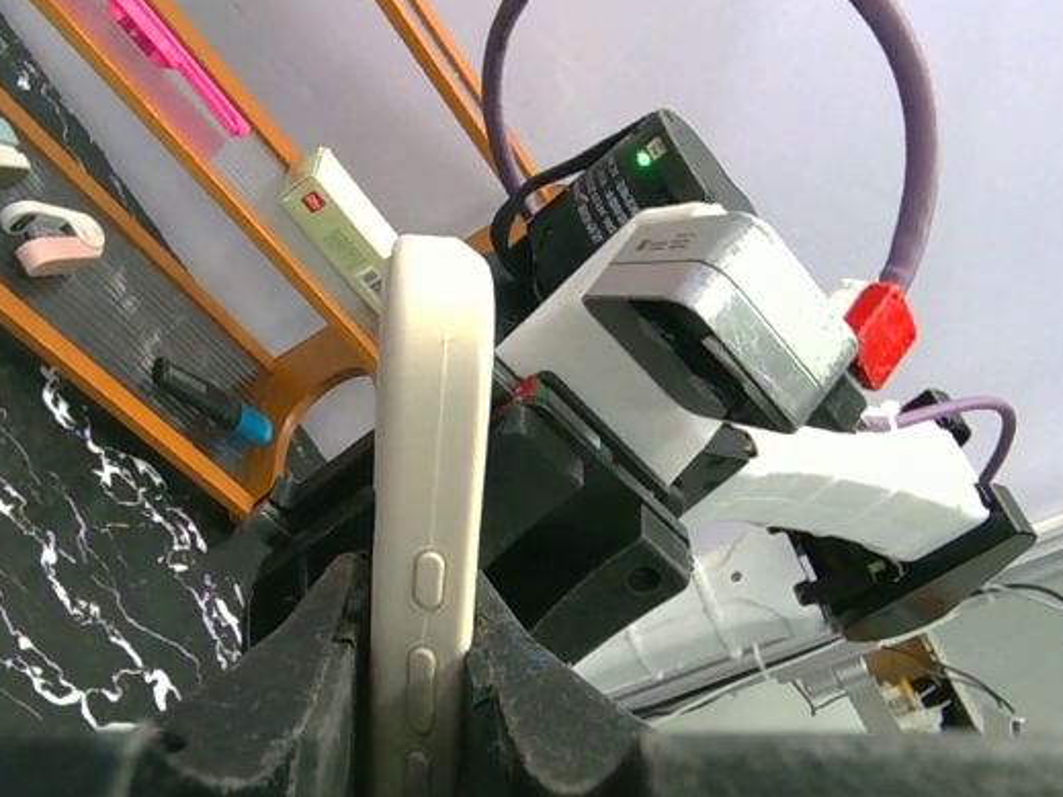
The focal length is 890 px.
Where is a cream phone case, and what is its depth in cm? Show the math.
Location: (435, 326)
Edges: (373, 589), (473, 593)
Size in the image = sqrt((473 - 373)**2 + (593 - 589)**2) = 100 px
Physical size ~ 1.2 cm
Depth = focal length * physical size / size in the image = 890 * 1.2 / 100 = 10.7 cm
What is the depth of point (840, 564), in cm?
49.2
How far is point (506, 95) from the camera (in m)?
0.692
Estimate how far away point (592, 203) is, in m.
0.253
